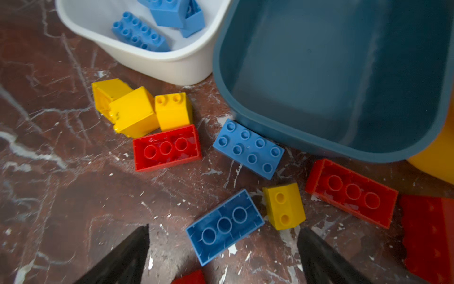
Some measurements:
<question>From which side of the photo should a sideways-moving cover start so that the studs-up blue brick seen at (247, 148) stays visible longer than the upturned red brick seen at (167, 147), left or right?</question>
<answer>left</answer>
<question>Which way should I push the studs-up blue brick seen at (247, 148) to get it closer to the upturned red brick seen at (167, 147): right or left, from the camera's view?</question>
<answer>left</answer>
